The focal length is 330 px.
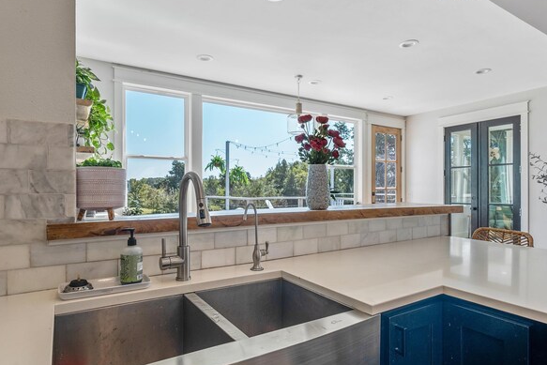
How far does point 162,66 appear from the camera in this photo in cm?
374

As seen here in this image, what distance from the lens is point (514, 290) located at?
3.30 ft

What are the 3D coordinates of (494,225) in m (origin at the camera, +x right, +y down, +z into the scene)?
(3.29, 0.64, 4.79)

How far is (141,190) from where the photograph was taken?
156 inches

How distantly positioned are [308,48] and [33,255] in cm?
289

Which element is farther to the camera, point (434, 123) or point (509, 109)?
point (434, 123)

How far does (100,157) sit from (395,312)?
129 inches

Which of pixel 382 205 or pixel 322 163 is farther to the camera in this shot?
pixel 382 205

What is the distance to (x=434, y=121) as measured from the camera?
571 cm

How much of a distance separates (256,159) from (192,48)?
207 centimetres

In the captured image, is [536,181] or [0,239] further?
[536,181]

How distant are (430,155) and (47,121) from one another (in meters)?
5.90

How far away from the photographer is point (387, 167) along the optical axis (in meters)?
6.07

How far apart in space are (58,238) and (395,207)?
1.64 meters

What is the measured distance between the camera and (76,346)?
0.92 meters

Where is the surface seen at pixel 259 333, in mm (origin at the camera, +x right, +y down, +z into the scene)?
(-52, 567, 1215)

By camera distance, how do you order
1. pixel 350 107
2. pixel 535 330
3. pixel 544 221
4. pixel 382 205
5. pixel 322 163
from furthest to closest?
pixel 350 107 > pixel 544 221 > pixel 382 205 > pixel 322 163 > pixel 535 330

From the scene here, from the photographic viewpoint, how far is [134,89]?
3.90 m

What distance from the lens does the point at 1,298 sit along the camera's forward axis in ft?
3.21

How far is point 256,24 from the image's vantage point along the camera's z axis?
275 cm

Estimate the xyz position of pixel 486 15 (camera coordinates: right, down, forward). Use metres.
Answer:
(1.67, -1.30, 2.54)

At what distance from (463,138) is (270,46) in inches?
150

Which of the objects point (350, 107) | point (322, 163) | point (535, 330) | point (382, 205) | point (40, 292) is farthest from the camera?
point (350, 107)
